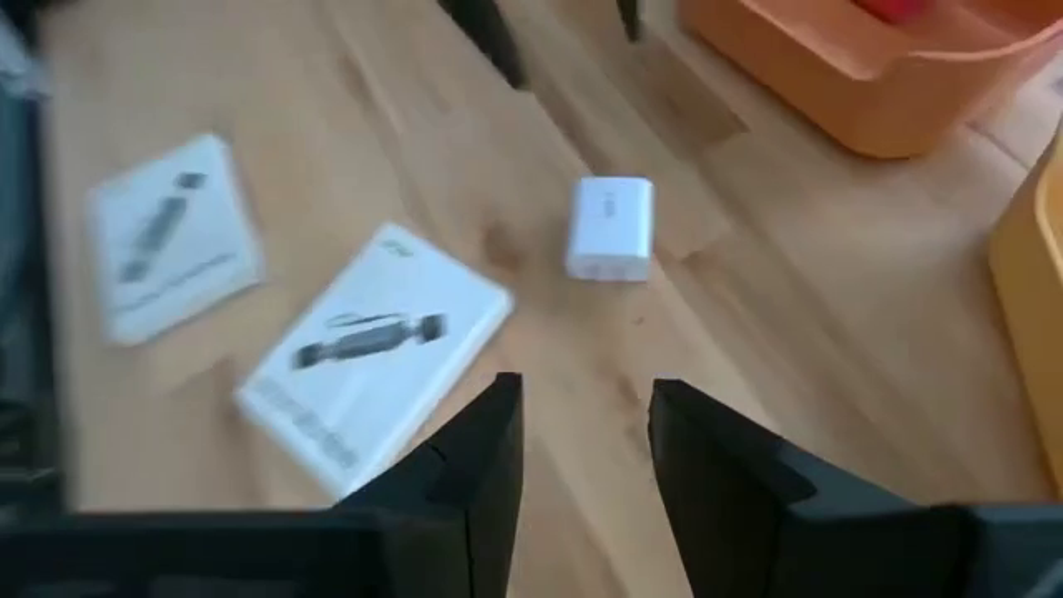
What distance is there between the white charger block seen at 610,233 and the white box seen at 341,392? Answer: approx. 14.7 cm
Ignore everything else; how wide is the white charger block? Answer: approx. 3.8 cm
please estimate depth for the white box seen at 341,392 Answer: approx. 25.3 cm
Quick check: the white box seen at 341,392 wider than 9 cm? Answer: yes
